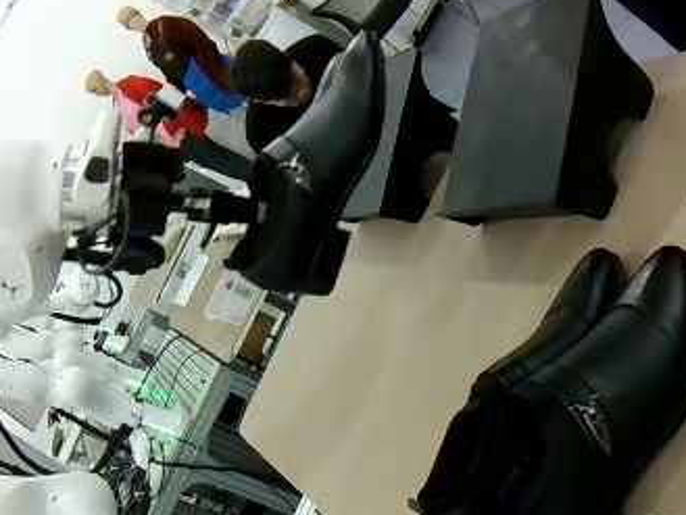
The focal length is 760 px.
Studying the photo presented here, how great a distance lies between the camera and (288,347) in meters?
1.24

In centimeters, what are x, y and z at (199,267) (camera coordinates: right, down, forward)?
(-55.2, 3.5, 286.6)

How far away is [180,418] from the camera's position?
2.18 meters

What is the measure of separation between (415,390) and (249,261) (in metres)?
0.24

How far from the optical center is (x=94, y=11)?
479.9 centimetres

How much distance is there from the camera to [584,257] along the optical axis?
24.24 inches

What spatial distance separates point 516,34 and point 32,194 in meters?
0.53

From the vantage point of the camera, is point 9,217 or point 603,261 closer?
point 603,261

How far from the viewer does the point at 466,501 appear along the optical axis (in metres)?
0.49

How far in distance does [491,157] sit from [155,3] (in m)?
4.73

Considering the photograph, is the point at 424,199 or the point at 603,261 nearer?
the point at 603,261

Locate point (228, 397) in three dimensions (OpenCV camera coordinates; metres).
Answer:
(-0.334, 0.399, 2.140)

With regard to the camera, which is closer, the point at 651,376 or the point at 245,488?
the point at 651,376

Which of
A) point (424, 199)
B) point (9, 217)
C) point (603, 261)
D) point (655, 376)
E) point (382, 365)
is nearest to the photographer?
point (655, 376)

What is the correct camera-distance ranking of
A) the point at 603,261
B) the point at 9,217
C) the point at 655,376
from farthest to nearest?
the point at 9,217 → the point at 603,261 → the point at 655,376

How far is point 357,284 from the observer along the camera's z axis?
1.12 metres

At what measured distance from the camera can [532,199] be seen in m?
0.69

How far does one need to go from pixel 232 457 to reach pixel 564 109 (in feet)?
5.65

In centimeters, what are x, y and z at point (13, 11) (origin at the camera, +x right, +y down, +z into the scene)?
(-220.3, -167.6, 456.4)

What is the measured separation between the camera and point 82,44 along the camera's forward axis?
4.79 meters

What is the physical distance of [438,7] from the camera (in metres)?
4.33

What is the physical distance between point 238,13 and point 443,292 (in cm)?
464.6

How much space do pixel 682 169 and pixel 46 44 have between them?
4875 mm
